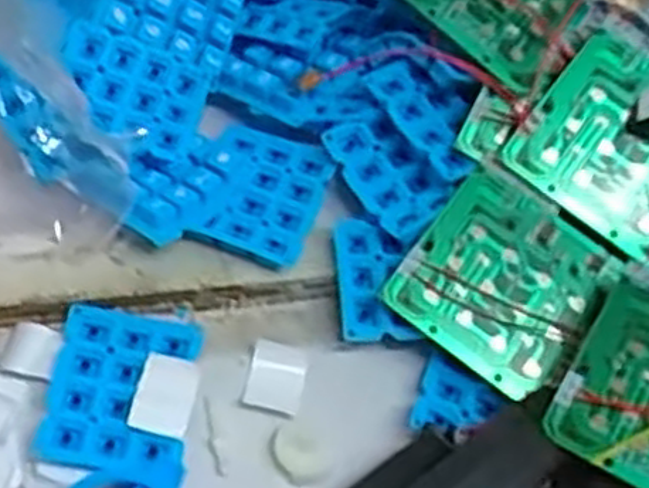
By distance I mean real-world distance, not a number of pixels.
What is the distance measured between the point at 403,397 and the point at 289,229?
0.078 metres

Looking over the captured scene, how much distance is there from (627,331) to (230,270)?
145 millimetres

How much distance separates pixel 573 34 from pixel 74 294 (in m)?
0.220

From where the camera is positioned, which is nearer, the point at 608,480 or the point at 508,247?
the point at 608,480

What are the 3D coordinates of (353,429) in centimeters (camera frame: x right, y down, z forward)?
(1.0, 6.6, 35.0)

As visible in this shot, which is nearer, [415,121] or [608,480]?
[608,480]

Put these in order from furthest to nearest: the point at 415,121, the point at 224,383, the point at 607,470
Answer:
the point at 415,121, the point at 224,383, the point at 607,470

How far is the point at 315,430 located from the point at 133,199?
0.109 meters

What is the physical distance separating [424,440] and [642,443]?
69 mm

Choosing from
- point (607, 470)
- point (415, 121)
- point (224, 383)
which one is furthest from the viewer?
point (415, 121)

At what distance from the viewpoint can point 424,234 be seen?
0.367 meters

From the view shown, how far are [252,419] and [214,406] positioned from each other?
0.014 m

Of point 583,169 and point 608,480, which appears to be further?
point 583,169

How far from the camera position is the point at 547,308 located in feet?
1.178

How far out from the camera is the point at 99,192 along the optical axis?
361 mm

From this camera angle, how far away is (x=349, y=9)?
420 millimetres

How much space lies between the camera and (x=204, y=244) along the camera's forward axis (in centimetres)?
37.3

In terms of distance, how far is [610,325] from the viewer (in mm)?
343

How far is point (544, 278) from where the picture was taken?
36.2cm

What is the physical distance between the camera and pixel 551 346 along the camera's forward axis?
0.356 meters

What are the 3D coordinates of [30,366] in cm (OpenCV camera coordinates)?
(-10.7, 4.5, 34.4)

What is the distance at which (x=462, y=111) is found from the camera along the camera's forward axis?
39.5 centimetres

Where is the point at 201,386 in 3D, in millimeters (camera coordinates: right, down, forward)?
(-44, 51, 344)
